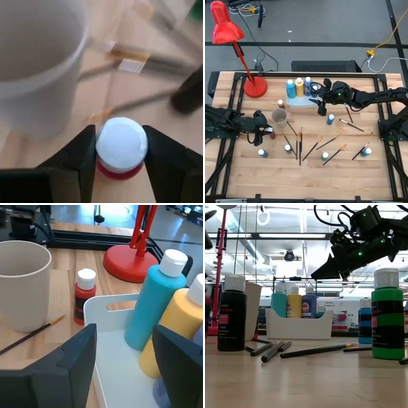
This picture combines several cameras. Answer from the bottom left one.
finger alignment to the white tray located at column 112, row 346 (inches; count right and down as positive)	-0.3, 4.3
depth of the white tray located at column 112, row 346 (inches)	11.9
